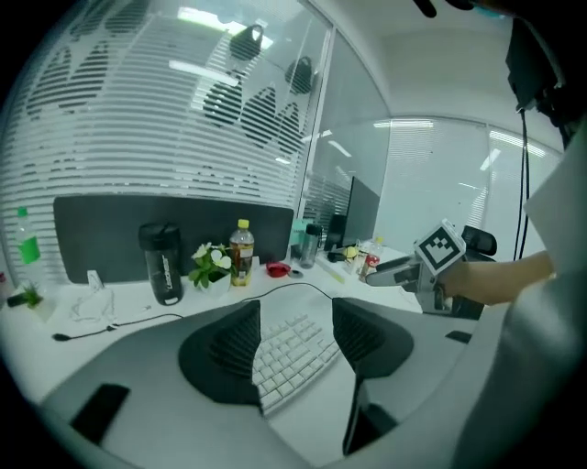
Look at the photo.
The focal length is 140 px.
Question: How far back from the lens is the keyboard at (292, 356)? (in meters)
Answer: Estimated at 0.208 meters.

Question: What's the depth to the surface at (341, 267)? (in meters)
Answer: 0.620 meters, roughly.

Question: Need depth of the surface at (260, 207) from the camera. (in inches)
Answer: It's about 18.4 inches away.

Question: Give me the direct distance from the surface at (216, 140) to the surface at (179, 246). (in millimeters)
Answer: It comes to 355 millimeters.

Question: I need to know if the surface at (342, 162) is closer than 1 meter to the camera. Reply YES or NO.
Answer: YES

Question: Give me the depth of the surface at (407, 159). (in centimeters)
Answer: Roughly 117.9 centimeters.

